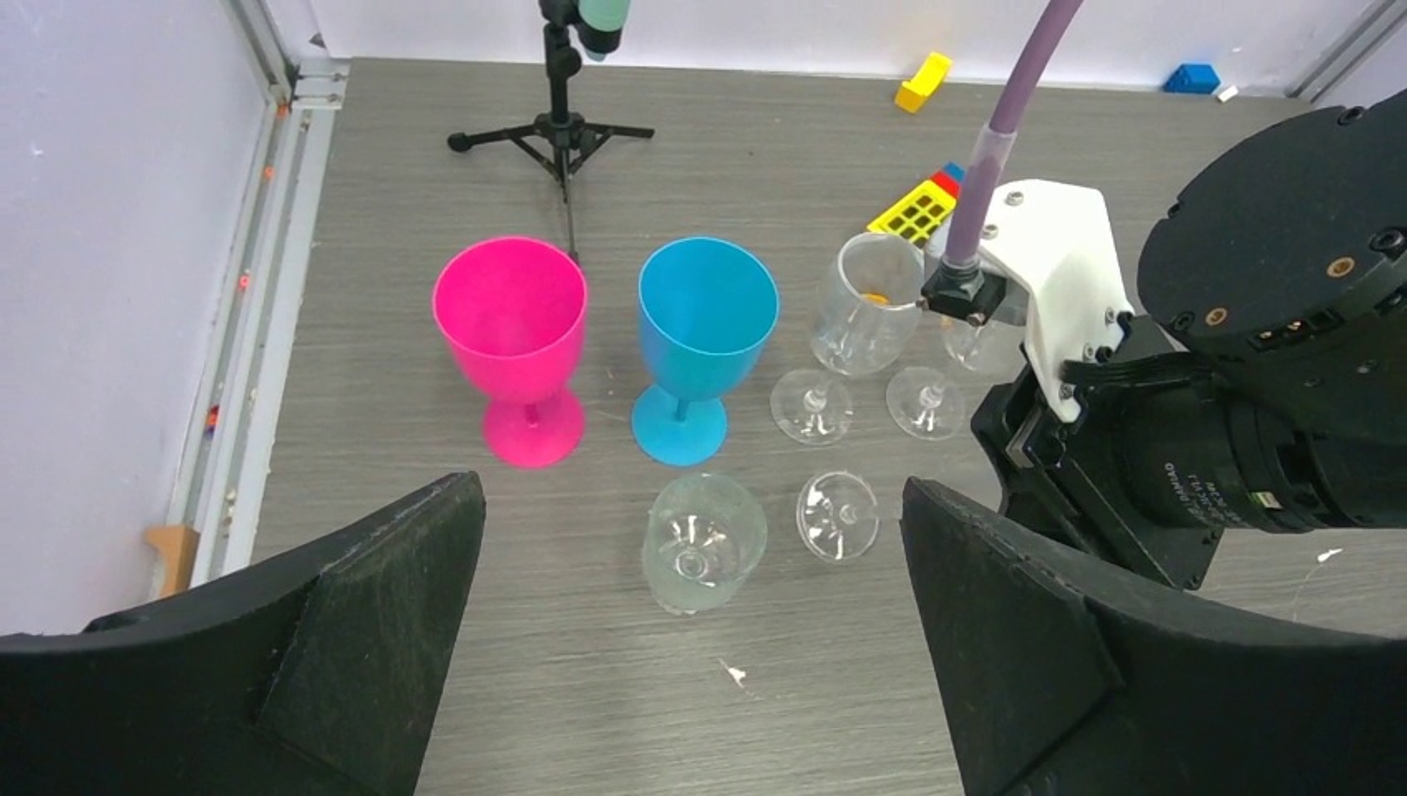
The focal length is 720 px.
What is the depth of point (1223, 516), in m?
0.22
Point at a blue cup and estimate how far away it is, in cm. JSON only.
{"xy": [710, 302], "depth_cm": 47.3}
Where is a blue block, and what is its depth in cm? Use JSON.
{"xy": [1193, 78], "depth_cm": 83.6}
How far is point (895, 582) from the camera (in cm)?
52.1
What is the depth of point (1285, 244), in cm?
15.8
